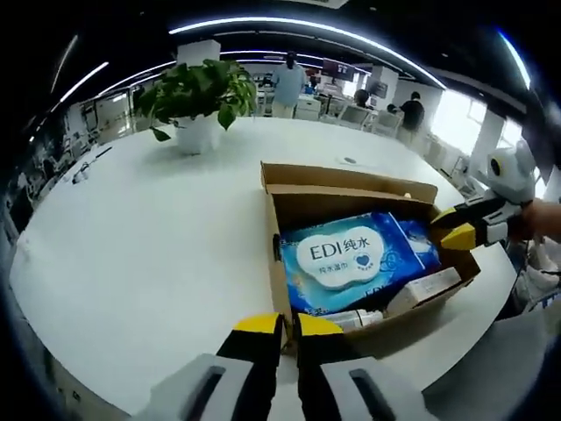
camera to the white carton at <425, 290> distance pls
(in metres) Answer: 0.160 m
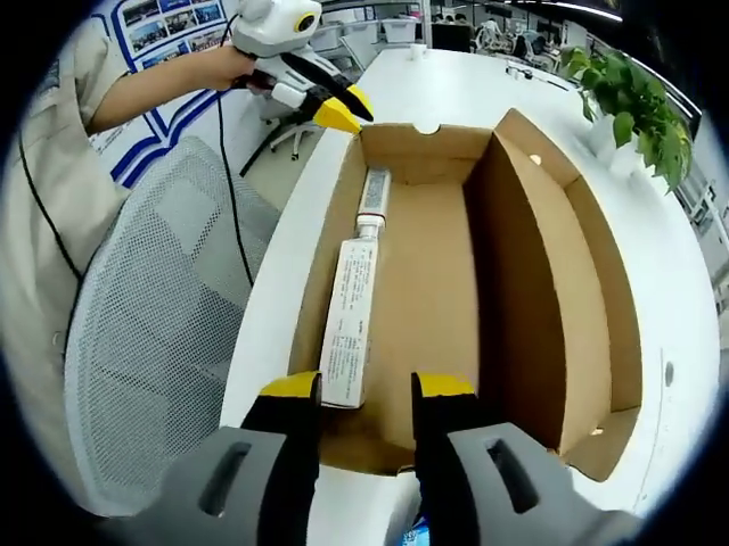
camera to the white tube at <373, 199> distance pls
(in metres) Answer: 0.245 m
